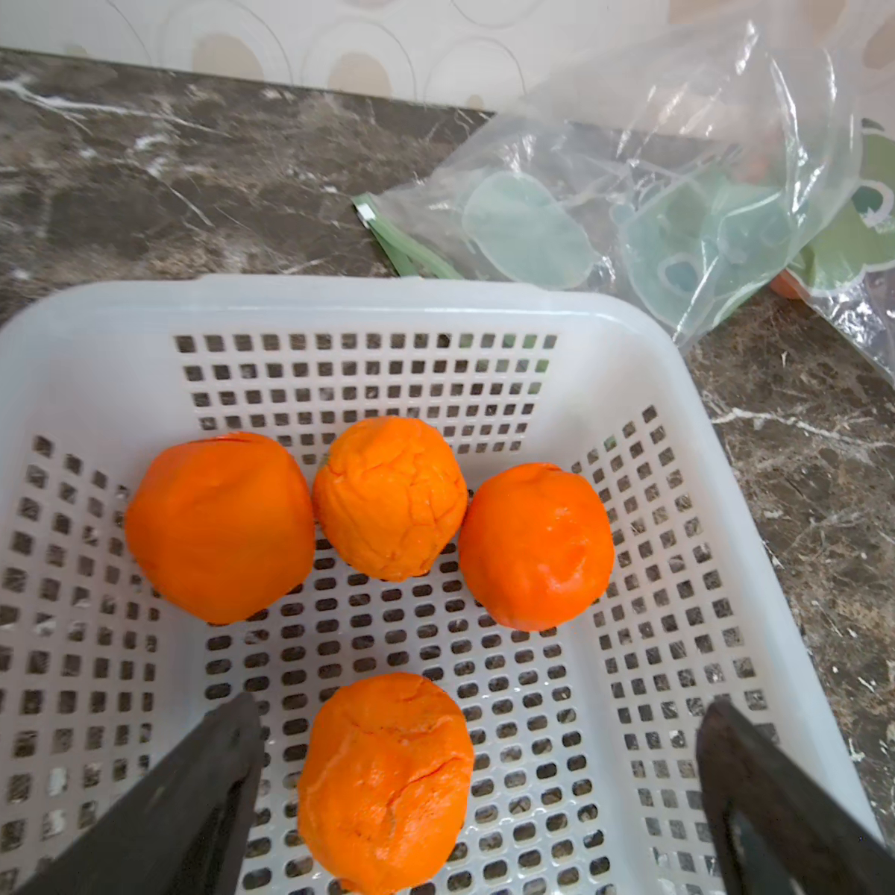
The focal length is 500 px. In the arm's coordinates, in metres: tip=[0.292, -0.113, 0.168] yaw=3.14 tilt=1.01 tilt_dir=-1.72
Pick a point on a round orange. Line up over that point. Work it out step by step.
Round orange: at (535, 538)
Where the gripper would land: (411, 740)
Gap right in the image ≈ 0.046 m
Gap up in the image ≈ 0.070 m
Image right, in the arm's axes = (cos(yaw), sin(yaw)) = (cos(3.14), sin(3.14)) = (-1.000, 0.002)
Image up, in the arm's axes = (-sin(yaw), cos(yaw)) = (-0.002, -1.000)
Move = gap right · image right + gap up · image up = 0.046 · (-1.000, 0.002) + 0.070 · (-0.002, -1.000) = (-0.046, -0.070) m
Goal = tip + move = (0.292, -0.113) + (-0.046, -0.070) = (0.246, -0.183) m
Distance to move = √((-0.046)² + (-0.070)²) = 0.084 m
Lined up before the move (within 0.02 m)? 0.084 ≥ 0.02, so no
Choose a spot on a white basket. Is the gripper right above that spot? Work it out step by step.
White basket: at (48, 679)
Where the gripper would land: (411, 740)
Gap right in the image ≈ -0.115 m
Gap up in the image ≈ 0.016 m
Image right, in the arm's axes = (cos(yaw), sin(yaw)) = (cos(3.14), sin(3.14)) = (-1.000, 0.002)
Image up, in the arm's axes = (-sin(yaw), cos(yaw)) = (-0.002, -1.000)
Move = gap right · image right + gap up · image up = -0.115 · (-1.000, 0.002) + 0.016 · (-0.002, -1.000) = (0.115, -0.016) m
Goal = tip + move = (0.292, -0.113) + (0.115, -0.016) = (0.407, -0.129) m
Distance to move = √(0.115² + (-0.016)²) = 0.116 m
Lined up (within 0.02 m)? 0.116 ≥ 0.02, so no
